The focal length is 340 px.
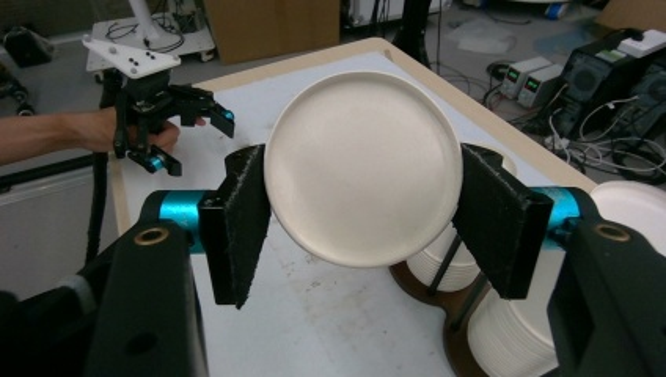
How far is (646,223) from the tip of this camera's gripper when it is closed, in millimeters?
177

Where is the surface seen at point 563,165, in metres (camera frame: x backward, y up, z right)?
(-0.494, 0.032, 0.336)

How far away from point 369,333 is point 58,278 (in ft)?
4.049

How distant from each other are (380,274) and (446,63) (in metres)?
2.020

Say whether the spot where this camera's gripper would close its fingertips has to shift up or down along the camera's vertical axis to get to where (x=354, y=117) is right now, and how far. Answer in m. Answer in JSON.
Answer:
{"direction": "up", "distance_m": 0.028}

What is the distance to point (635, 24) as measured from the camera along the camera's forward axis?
6.672ft

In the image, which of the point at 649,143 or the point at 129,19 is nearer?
the point at 649,143

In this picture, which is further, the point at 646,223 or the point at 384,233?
the point at 646,223

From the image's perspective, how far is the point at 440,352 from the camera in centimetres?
30.7

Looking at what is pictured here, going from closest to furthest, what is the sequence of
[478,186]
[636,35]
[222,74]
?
[478,186] → [636,35] → [222,74]

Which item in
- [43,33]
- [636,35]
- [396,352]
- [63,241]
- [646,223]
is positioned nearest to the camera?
[646,223]

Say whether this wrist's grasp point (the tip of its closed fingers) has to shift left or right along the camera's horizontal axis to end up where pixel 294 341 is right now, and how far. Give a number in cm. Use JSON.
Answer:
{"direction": "left", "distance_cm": 4.4}

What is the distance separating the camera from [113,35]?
2.138m

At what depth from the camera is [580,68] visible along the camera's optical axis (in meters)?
1.372

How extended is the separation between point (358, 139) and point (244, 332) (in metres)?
0.283

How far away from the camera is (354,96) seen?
4.00 inches

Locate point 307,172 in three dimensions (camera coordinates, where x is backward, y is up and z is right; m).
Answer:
(-0.101, 0.005, -0.008)

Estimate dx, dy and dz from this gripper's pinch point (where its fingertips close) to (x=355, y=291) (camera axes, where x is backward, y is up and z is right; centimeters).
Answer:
(-23.6, -9.9, 1.5)

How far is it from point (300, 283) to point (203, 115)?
9.96 inches

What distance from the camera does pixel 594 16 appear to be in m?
2.496

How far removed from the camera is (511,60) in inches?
81.94

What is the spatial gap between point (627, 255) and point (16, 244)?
1.646 meters

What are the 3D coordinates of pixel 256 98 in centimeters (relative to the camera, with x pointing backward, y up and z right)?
(-59.6, 15.7, -13.2)

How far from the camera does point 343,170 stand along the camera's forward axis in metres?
0.101

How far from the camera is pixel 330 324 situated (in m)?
0.326

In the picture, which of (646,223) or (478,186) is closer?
(478,186)

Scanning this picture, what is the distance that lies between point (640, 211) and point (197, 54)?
2.395m
